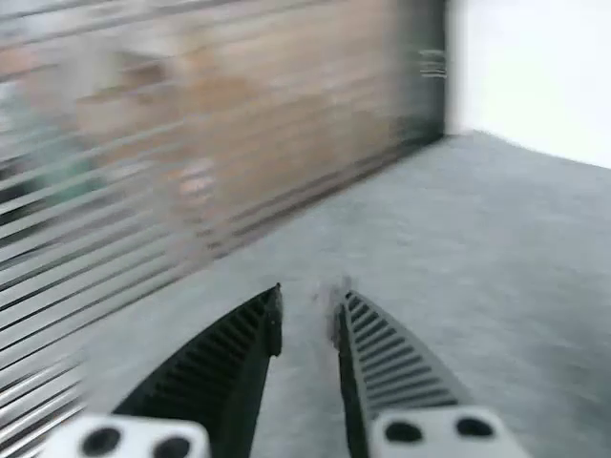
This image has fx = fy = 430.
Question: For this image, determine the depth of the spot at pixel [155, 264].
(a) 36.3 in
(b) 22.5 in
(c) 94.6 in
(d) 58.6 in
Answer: (b) 22.5 in

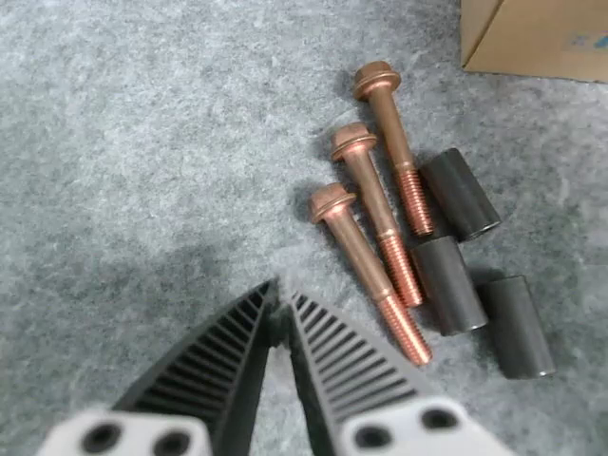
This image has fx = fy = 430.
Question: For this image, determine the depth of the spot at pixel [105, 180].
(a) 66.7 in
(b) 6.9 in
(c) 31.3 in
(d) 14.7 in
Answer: (b) 6.9 in

